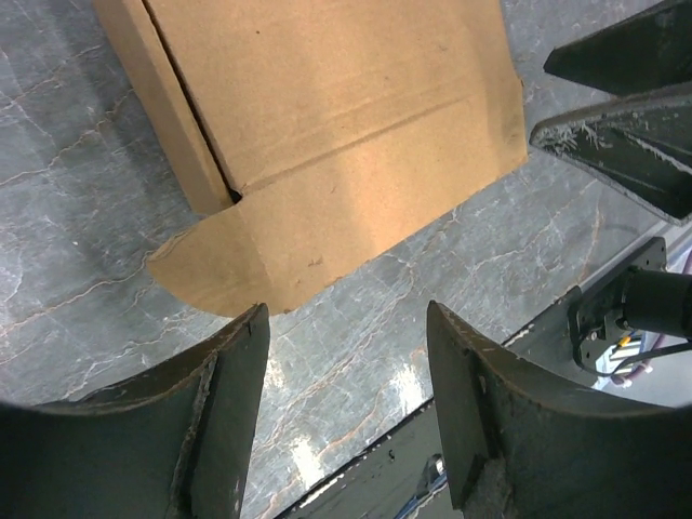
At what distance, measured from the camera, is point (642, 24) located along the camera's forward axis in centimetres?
22.9

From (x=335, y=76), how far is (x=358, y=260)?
0.076m

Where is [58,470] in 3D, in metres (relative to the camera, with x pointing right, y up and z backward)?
(-0.033, -0.024, -0.047)

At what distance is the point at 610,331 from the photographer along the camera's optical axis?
42.5cm

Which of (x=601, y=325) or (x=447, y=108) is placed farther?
(x=601, y=325)

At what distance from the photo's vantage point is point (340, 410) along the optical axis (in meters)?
0.259

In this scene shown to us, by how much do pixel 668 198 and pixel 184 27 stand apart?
220mm

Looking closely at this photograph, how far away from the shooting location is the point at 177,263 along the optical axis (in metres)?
0.149

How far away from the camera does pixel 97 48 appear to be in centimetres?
17.2

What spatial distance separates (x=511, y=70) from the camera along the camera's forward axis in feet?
0.750

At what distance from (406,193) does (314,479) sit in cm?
17.9

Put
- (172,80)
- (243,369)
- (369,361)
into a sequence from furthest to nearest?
(369,361) > (172,80) > (243,369)

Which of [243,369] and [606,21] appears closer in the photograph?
[243,369]

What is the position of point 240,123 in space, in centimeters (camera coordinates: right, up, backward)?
(-4.0, 4.9, -15.0)

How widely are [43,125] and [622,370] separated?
543mm

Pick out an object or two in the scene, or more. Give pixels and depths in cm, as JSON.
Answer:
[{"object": "box", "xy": [335, 97], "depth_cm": 17.1}]

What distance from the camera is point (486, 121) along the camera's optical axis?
22.2 centimetres

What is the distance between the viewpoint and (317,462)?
253 mm
